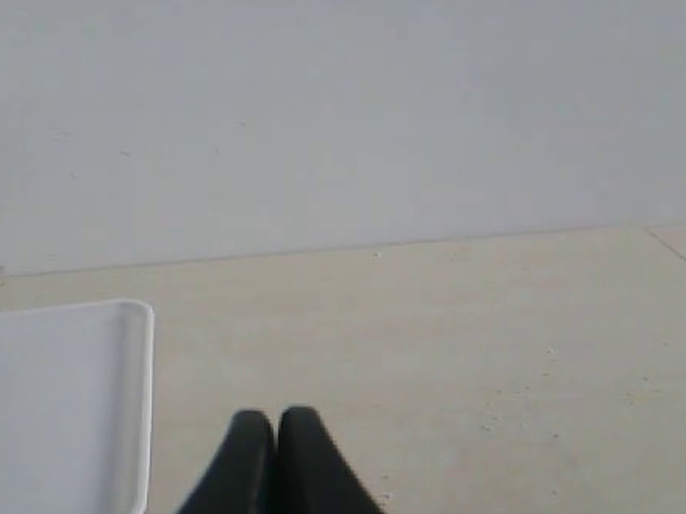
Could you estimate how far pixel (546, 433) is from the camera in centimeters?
45.7

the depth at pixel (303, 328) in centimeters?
57.3

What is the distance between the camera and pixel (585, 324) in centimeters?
56.7

